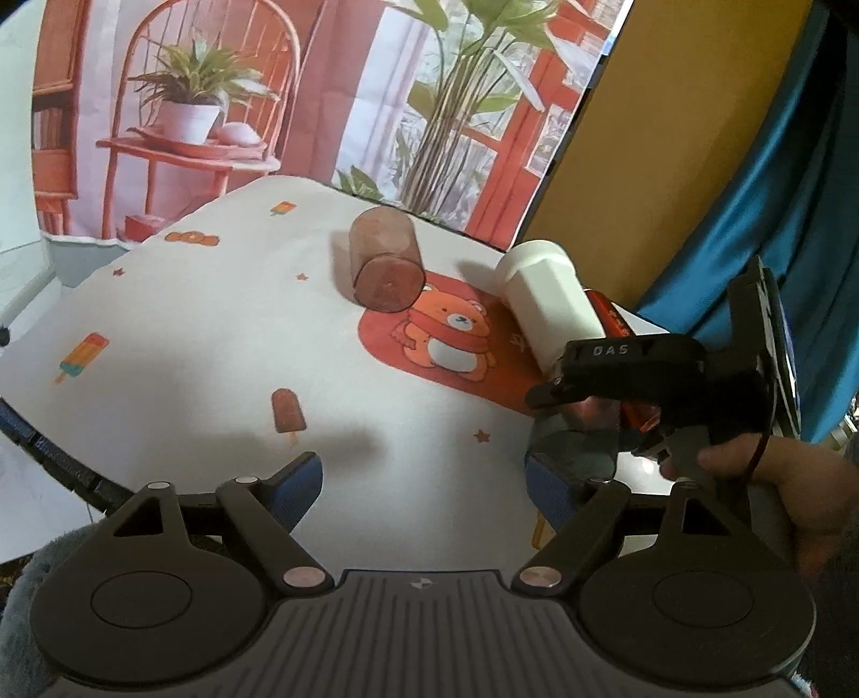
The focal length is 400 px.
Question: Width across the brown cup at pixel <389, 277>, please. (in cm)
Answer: 6.2 cm.

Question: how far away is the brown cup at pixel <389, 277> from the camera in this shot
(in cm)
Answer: 34.2 cm.

